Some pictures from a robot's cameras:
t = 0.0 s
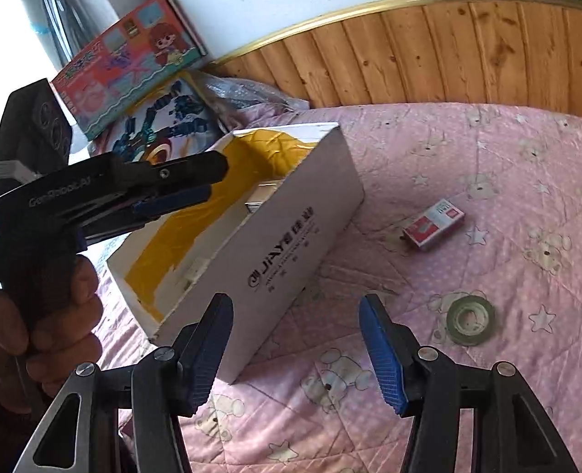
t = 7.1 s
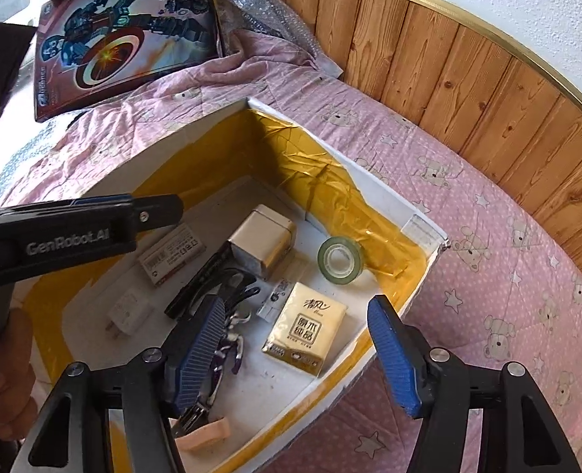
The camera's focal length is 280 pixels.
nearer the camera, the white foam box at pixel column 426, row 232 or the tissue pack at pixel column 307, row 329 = white foam box
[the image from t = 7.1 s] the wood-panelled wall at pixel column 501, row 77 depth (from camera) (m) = 0.28
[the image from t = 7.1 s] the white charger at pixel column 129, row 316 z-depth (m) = 0.23
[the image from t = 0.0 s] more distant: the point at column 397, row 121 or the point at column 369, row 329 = point at column 397, row 121
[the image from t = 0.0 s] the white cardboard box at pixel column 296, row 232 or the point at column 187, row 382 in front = point at column 187, row 382
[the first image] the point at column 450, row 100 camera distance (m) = 0.46
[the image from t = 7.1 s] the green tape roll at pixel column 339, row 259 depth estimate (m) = 0.28
